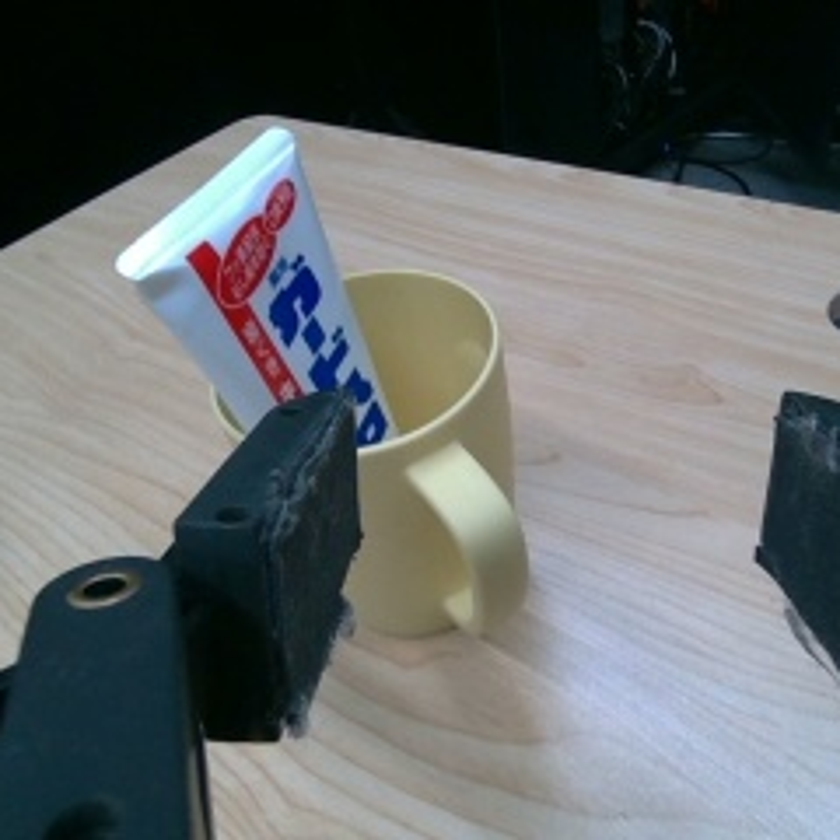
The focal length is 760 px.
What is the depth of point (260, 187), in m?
0.185
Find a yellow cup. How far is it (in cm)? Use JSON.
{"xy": [439, 575], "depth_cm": 23.6}
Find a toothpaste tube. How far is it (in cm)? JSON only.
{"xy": [232, 271], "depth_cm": 17.8}
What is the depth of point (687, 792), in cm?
21.8
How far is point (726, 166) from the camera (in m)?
1.817
